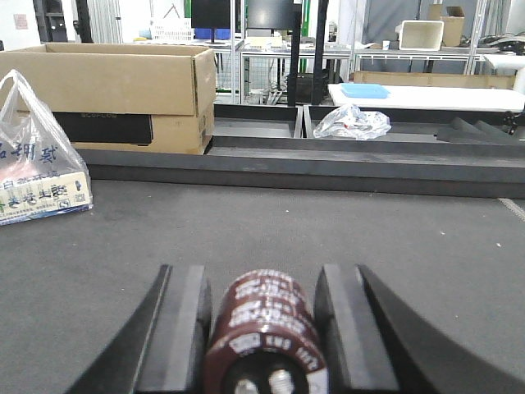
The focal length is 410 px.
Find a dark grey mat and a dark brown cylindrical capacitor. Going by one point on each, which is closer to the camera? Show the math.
Dark grey mat: pixel (369, 230), depth ≈ 76.8 cm
Dark brown cylindrical capacitor: pixel (267, 328), depth ≈ 9.0 cm
Depths: 9.0 < 76.8
Answer: dark brown cylindrical capacitor
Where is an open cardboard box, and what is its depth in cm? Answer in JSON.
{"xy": [115, 90], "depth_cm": 89.1}
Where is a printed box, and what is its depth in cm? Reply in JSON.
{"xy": [37, 176], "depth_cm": 77.3}
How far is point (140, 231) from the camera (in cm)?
75.6
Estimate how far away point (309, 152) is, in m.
1.098
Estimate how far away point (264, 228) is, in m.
0.771
